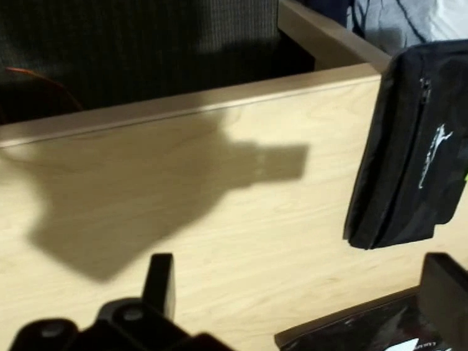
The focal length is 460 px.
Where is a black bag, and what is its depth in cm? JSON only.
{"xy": [447, 79], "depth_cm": 31.3}
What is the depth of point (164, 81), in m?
1.082
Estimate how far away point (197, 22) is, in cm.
102.0
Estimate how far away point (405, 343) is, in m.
0.501
